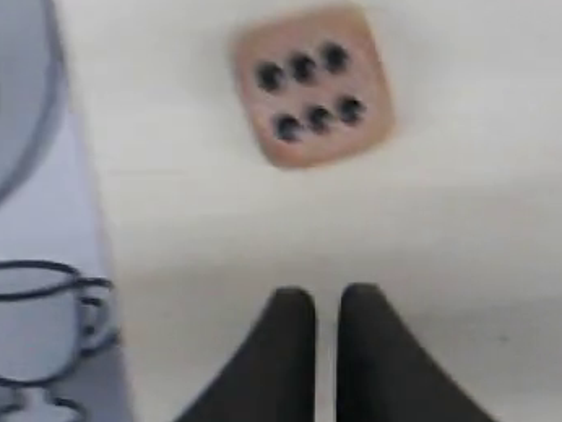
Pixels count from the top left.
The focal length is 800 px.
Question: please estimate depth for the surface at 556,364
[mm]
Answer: roughly 196 millimeters

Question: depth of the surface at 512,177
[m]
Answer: roughly 0.185 meters

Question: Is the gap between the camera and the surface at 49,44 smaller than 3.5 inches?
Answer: no

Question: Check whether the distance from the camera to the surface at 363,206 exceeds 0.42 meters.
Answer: no

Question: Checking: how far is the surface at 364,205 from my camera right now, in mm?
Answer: roughly 187 millimeters

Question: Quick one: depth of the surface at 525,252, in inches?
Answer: roughly 7.5 inches

